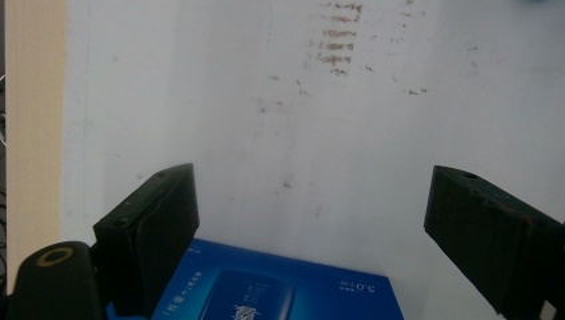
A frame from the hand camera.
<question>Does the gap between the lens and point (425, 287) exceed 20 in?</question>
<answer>no</answer>
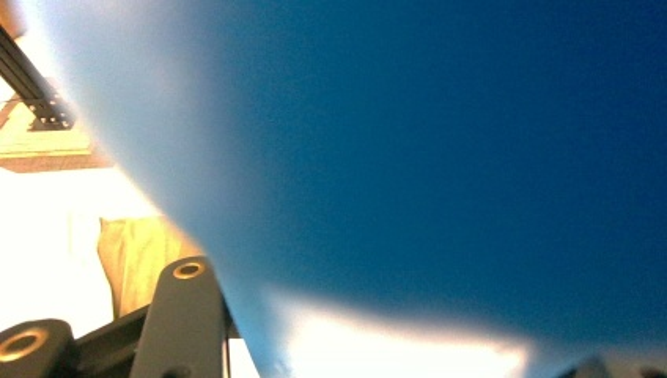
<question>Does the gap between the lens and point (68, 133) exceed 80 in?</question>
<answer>no</answer>
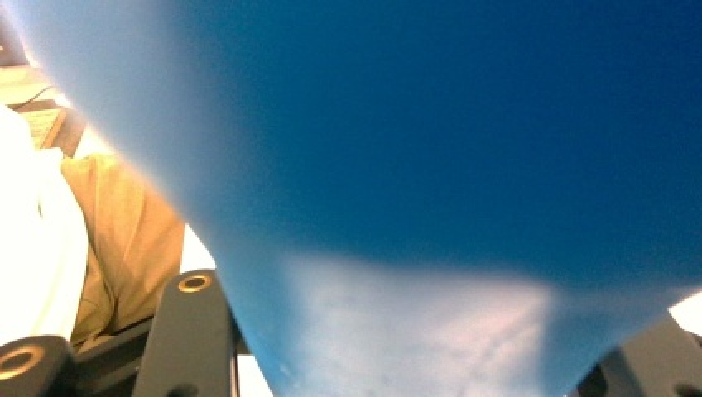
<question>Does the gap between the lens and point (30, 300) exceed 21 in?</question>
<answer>no</answer>
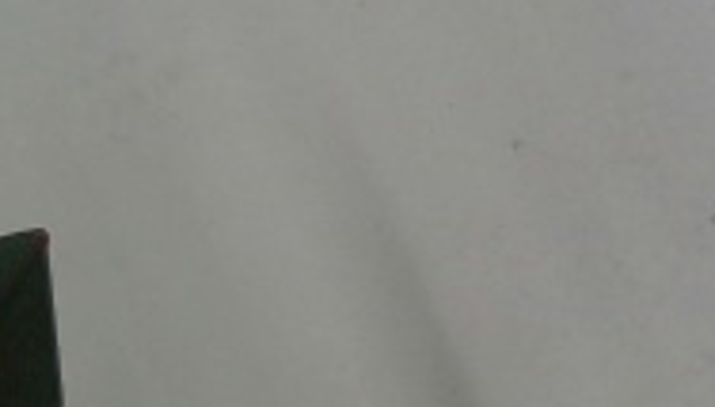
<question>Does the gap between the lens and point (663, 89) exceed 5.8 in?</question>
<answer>yes</answer>
